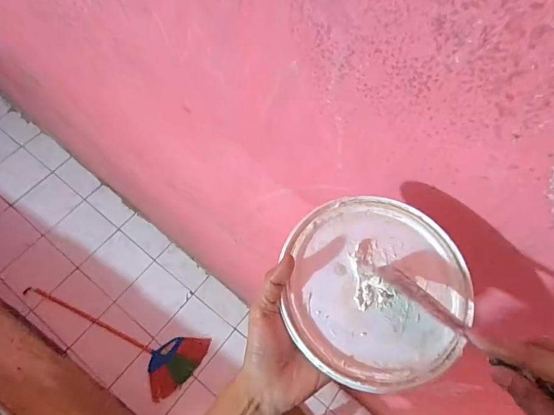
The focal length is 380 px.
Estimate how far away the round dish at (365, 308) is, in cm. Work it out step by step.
Opposite edges: (377, 196), (377, 394)
Real size ≈ 18.5 cm
Size in the image = 394 - 196 = 198 px
Depth = focal length * real size / size in the image = 380 * 18.5 / 198 = 35.5 cm
